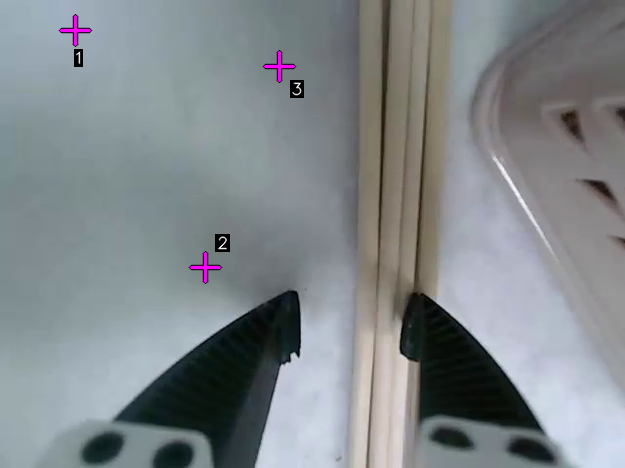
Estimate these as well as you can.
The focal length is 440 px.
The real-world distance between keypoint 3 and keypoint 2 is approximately 2.5 in.
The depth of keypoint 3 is 5.0 in.
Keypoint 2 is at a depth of 5.4 in.
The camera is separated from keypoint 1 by 4.6 in.
